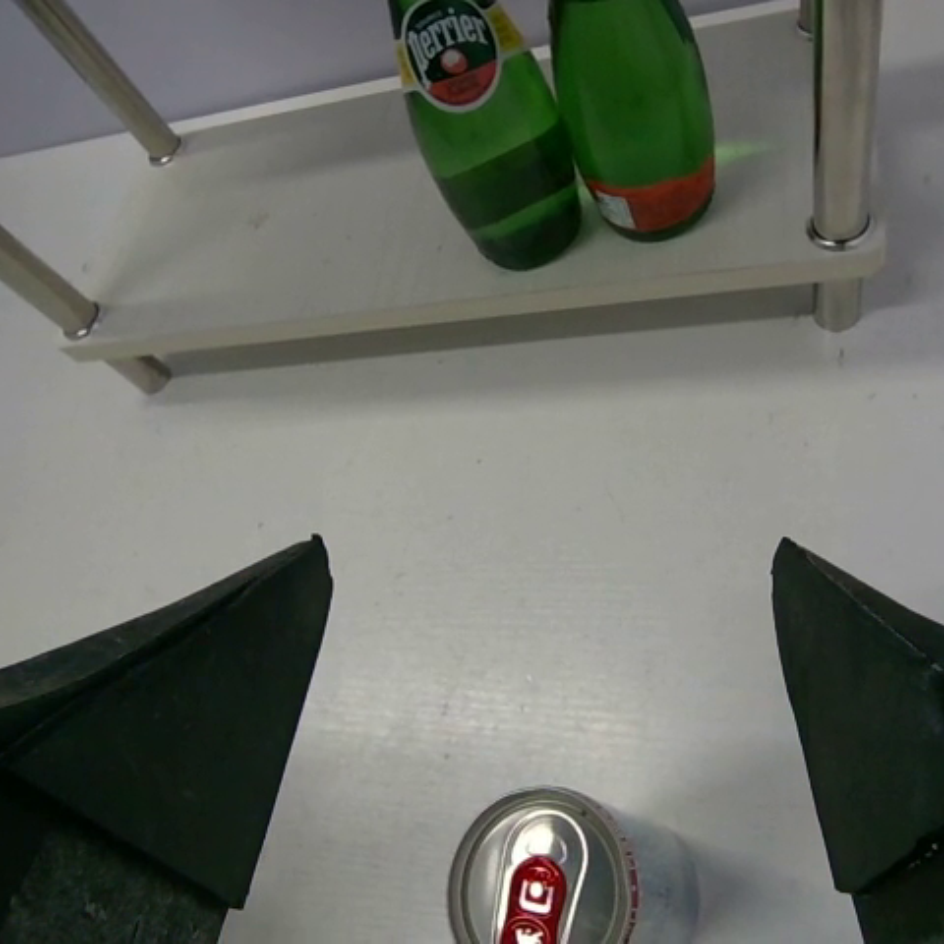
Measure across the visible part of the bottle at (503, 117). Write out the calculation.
Real size ~ 6.3 cm
Edge pixels: (422, 148), (552, 99)
Apparent size = sqrt((552 - 422)**2 + (148 - 99)**2) = 139 px
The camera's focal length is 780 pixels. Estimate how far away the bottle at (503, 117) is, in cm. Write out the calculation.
Distance from the camera = focal length * real size / apparent size = 780 * 6.3 / 139 = 35.4 cm
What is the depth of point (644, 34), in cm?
31.0
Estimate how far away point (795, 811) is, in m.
0.312
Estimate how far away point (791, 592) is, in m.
0.134
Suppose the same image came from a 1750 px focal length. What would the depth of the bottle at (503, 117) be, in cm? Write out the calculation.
Distance from the camera = focal length * real size / apparent size = 1750 * 6.3 / 139 = 79.3 cm
